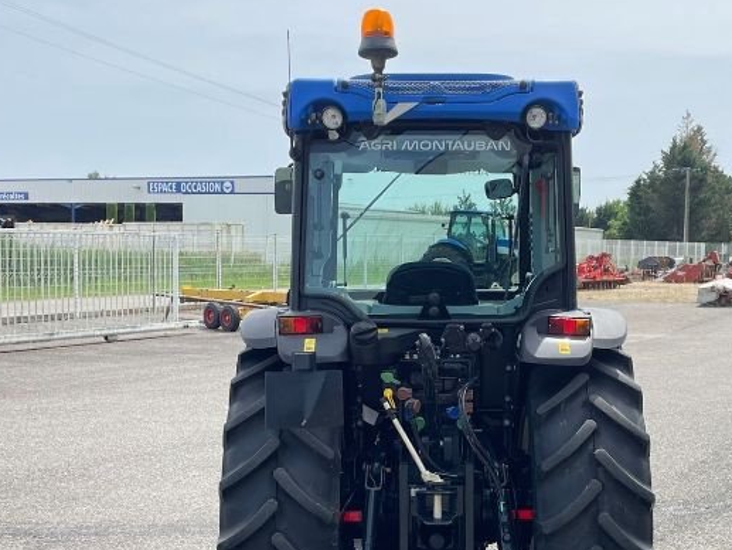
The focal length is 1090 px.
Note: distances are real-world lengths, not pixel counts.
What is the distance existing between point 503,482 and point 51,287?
16368mm

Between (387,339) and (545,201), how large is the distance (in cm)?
96

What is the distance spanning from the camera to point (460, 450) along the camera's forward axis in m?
4.43

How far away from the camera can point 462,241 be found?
16.2 ft

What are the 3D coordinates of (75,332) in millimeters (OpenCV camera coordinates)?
(-5235, 1054, 20113)

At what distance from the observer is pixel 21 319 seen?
18914 millimetres

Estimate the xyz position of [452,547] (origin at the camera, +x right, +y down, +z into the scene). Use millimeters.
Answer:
(352, 1110, 4375)

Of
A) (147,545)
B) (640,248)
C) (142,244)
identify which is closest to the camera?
(147,545)

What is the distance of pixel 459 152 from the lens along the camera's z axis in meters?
4.76

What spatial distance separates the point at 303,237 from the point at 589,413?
1.45m

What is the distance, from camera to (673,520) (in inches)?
286

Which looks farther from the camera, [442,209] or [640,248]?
[640,248]

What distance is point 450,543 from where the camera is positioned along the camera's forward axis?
4.38 meters

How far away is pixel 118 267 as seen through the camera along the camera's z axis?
21.4 meters

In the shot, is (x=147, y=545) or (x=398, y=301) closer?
(x=398, y=301)

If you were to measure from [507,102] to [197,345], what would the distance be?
1573 cm

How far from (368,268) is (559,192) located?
2.98 feet

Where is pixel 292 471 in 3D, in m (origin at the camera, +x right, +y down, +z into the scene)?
(-0.28, 0.76, 4.21)

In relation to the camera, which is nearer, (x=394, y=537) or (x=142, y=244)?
(x=394, y=537)

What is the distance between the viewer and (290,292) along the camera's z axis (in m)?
4.85

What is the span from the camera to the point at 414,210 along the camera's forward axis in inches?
194

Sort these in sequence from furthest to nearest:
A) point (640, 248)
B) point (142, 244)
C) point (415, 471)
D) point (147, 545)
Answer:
1. point (640, 248)
2. point (142, 244)
3. point (147, 545)
4. point (415, 471)

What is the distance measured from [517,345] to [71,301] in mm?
16529
